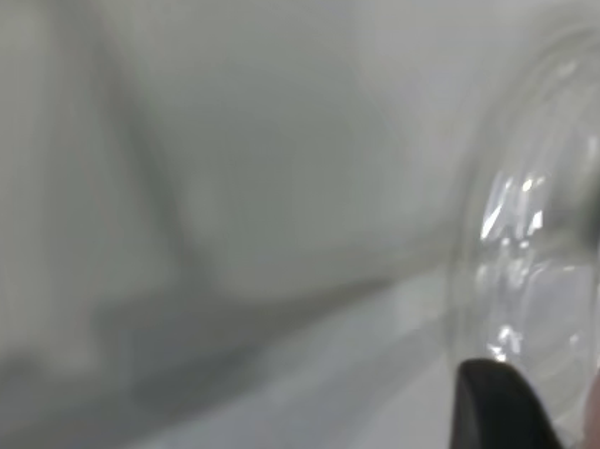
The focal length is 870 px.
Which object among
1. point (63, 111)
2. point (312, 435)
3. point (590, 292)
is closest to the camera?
point (63, 111)

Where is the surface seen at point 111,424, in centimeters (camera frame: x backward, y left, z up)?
(-11.4, 2.5, -2.6)

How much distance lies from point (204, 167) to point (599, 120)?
0.401ft

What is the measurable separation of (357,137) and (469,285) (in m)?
0.051

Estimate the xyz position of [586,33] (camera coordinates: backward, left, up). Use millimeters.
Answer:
(-195, -62, 42)

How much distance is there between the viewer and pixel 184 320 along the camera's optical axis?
0.394ft

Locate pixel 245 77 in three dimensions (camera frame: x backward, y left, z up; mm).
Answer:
(-121, 8, 20)

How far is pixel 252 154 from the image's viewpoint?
0.408 feet

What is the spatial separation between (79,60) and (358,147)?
0.055 m

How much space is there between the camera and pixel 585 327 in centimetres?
22.3

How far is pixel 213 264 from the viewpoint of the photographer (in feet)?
0.401

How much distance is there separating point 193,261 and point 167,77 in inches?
1.00

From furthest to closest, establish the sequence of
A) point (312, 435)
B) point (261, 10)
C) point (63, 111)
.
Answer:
1. point (312, 435)
2. point (261, 10)
3. point (63, 111)

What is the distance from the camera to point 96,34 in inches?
3.99

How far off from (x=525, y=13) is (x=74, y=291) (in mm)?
110

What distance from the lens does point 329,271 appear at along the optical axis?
0.466 feet

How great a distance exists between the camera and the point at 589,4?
0.193 metres

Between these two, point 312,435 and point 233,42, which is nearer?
point 233,42

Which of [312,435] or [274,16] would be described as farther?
[312,435]

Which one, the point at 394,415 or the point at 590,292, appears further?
the point at 590,292

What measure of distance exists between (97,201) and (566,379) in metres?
0.152

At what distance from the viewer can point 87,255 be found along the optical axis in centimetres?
10.6

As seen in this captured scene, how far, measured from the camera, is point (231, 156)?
0.121 m
